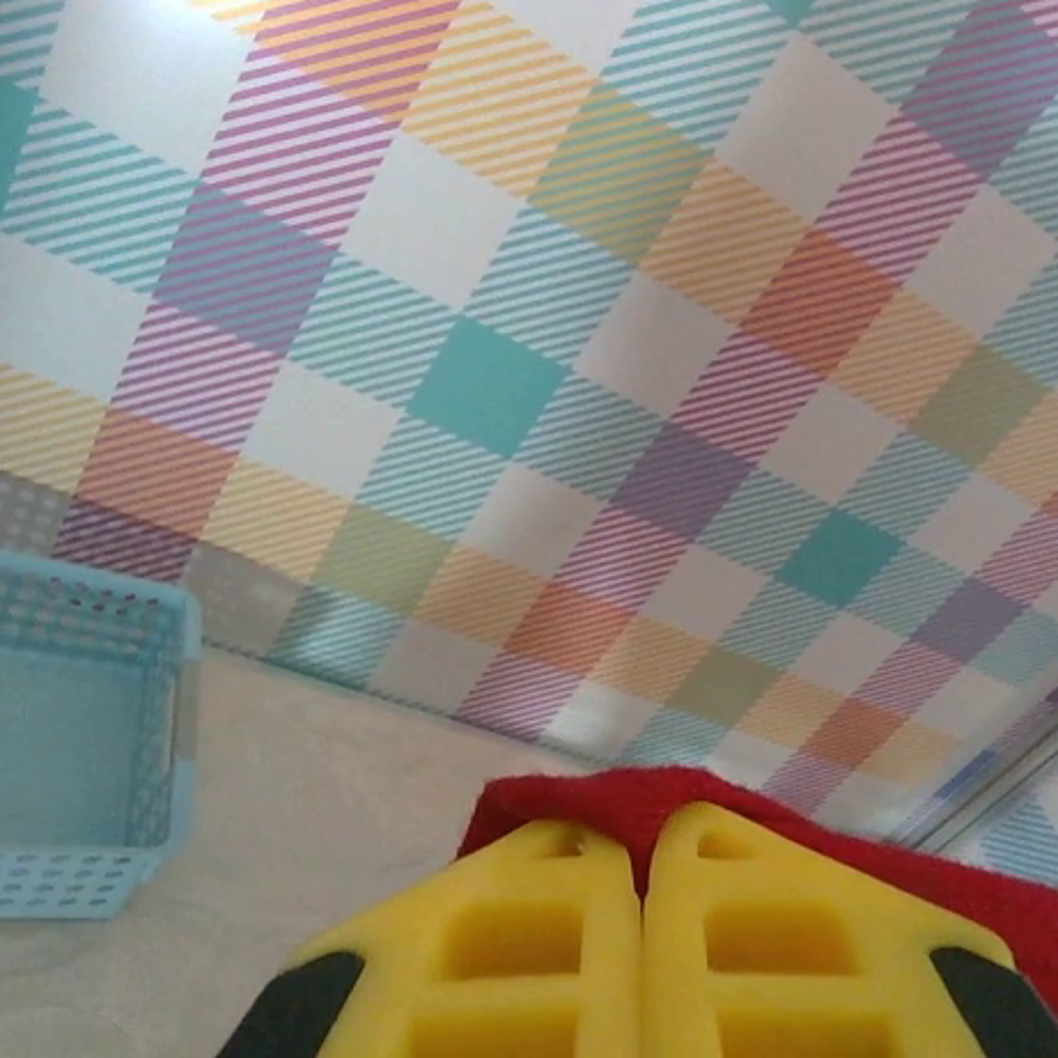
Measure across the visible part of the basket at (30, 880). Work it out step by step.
Actual span ~ 22.0 cm
Edges: (58, 563), (58, 919)
Span in the image = 919 - 563 = 356 px
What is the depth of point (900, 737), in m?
0.966
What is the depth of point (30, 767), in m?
0.559
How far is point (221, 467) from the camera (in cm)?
64.7
